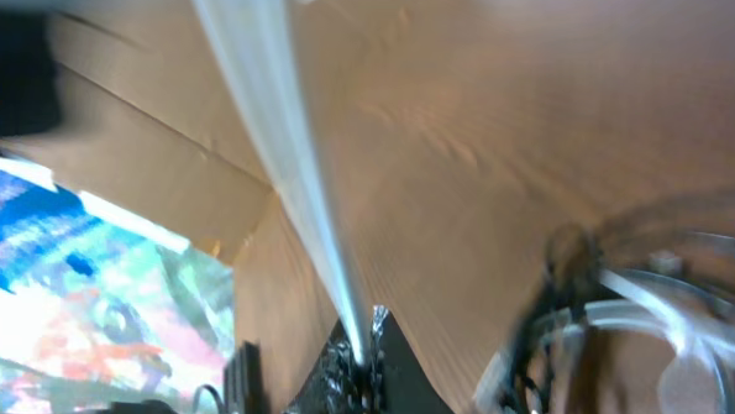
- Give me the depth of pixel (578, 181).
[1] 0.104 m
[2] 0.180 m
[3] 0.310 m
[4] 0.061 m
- 3
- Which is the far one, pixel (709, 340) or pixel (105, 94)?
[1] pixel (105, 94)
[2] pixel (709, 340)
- 1
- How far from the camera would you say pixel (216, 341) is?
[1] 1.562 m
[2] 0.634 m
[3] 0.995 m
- 3
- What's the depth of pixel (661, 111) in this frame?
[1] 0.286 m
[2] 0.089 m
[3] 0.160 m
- 1
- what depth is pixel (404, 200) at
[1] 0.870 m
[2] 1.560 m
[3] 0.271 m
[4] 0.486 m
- 4
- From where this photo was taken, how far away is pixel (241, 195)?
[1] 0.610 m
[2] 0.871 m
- 2
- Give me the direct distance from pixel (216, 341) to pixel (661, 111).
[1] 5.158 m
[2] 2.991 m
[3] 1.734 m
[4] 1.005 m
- 4
